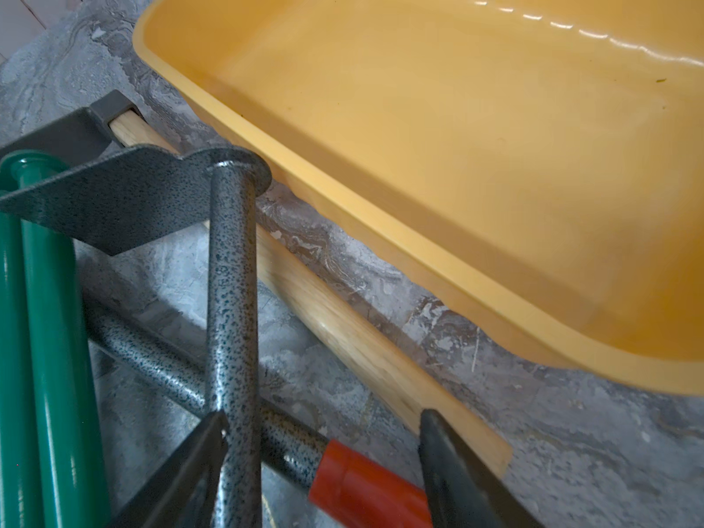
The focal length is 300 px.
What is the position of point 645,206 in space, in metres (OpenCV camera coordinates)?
(0.155, -0.029, 0.173)

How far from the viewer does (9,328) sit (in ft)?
0.45

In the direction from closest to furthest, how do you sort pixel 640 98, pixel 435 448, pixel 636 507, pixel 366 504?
pixel 435 448 → pixel 366 504 → pixel 636 507 → pixel 640 98

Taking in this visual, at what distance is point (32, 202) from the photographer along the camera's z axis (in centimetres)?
11.8

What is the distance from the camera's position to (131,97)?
0.28m

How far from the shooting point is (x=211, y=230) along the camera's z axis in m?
0.12

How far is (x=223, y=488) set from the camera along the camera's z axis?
0.08 meters

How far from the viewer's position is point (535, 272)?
0.17m

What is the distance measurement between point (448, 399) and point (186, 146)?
25.8 centimetres

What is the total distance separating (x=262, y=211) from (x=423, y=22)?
0.20m

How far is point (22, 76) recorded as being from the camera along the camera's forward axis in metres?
0.33

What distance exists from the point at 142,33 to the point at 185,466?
24.4cm

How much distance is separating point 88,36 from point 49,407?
1.478ft

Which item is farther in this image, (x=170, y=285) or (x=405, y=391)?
(x=170, y=285)

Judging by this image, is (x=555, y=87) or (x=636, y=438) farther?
(x=555, y=87)

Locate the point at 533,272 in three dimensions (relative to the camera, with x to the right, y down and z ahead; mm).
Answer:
(97, 4, 170)

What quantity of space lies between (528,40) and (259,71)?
0.21m

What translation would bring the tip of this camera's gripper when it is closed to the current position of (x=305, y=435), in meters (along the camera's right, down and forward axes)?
(-0.012, 0.019, 0.030)

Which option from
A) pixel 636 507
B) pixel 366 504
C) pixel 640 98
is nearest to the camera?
pixel 366 504

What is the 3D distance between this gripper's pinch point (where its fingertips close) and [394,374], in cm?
5.1

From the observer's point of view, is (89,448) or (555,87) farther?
(555,87)

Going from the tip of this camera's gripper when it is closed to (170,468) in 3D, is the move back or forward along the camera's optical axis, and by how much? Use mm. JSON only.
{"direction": "back", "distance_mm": 28}

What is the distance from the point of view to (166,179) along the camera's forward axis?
131 millimetres

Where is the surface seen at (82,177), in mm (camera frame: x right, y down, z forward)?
(-118, -35, 118)

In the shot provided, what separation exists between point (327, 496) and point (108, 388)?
15.2 cm

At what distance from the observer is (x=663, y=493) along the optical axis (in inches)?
5.28

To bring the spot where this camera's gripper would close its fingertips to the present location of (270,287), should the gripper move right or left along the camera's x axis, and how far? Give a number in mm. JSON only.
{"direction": "left", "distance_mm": 38}
